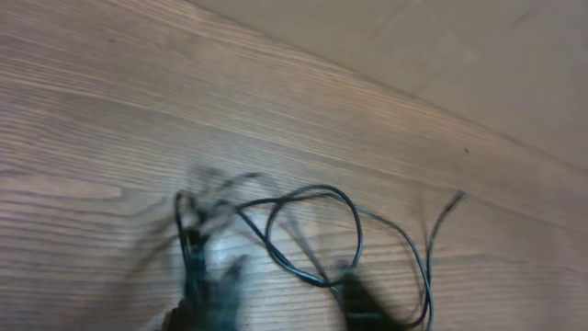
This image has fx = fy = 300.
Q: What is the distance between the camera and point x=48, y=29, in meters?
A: 0.297 meters
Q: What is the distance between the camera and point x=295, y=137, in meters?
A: 0.388 meters
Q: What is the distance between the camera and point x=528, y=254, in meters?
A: 0.533 meters
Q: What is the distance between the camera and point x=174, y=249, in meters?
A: 0.285 meters
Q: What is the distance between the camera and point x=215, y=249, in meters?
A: 0.301 meters
